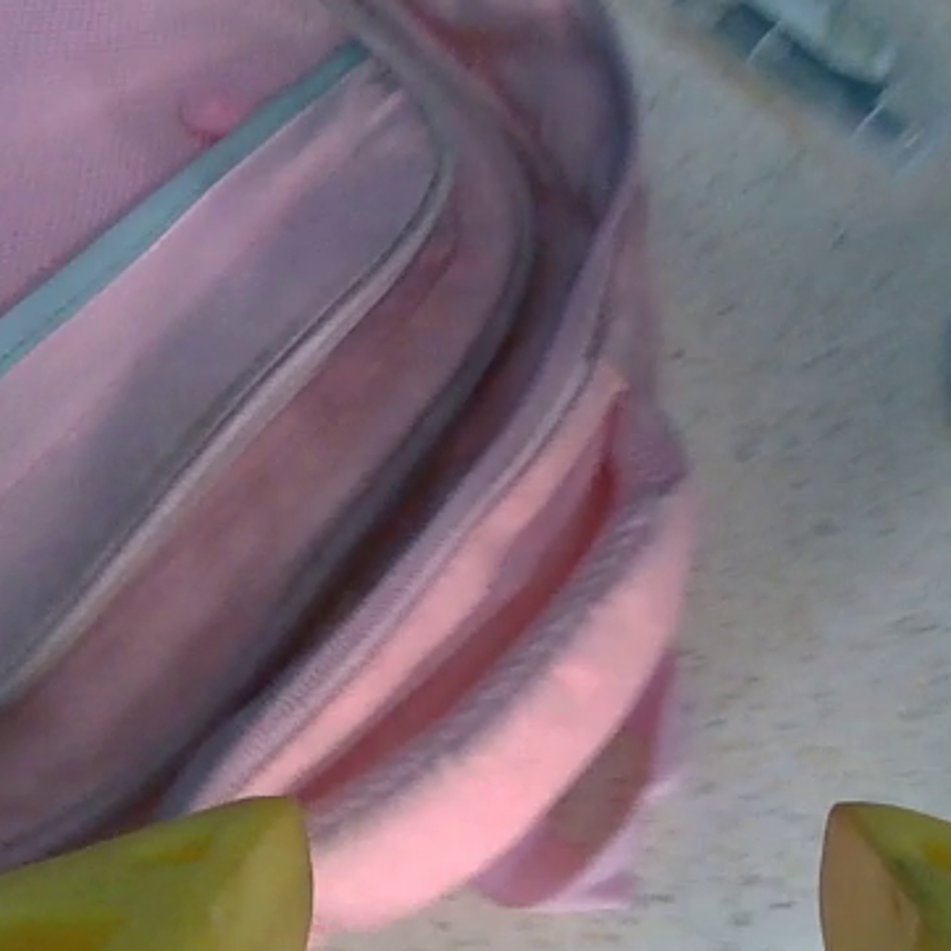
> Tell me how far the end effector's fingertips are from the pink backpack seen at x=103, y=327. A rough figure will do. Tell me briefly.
18 centimeters in a straight line.
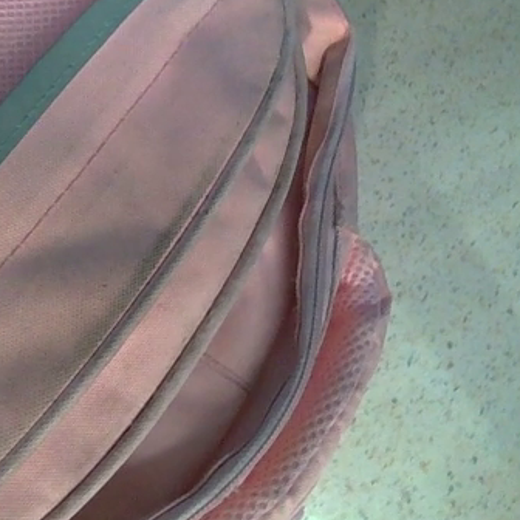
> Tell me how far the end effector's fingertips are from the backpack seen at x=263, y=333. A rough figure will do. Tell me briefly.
11 centimeters in a straight line.
